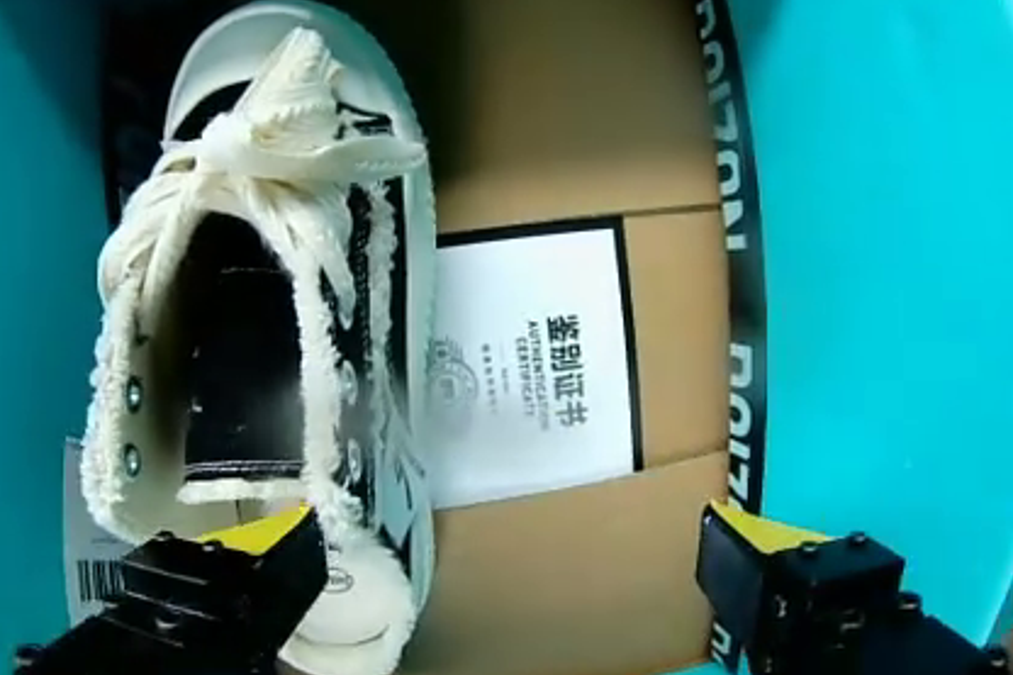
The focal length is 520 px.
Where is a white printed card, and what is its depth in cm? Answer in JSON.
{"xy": [527, 366], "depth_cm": 21.6}
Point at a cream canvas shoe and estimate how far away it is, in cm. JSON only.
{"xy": [259, 342], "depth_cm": 13.3}
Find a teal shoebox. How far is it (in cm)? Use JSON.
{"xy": [904, 293], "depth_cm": 12.1}
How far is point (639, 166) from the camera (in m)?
0.207
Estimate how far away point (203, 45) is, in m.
0.130
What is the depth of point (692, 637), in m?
0.241
